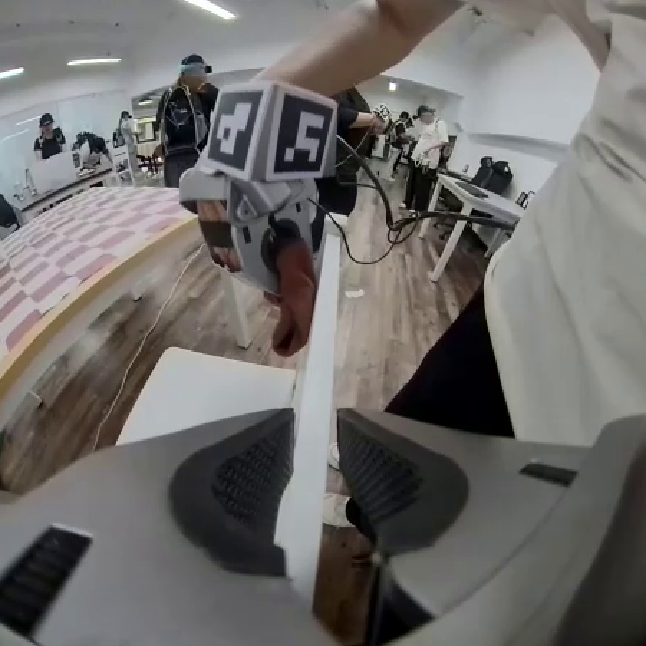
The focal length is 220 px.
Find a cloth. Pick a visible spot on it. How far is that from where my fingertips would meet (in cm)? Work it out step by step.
Where the fingertips would meet: at (322, 401), depth ~ 11.0 cm
Cloth: at (296, 293), depth ~ 20.7 cm
Forward = object depth - fingertip depth = 20.7 - 11.0 = 9.7 cm
Right of the fingertips ~ -1.8 cm
Down from the fingertips ~ -6.2 cm
Distance = sqrt(forward**2 + right**2 + down**2) = sqrt(9.7**2 + (-1.8)**2 + (-6.2)**2) = 11.7 cm
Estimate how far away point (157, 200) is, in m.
0.56
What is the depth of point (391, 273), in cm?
167.1
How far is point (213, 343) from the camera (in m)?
1.08
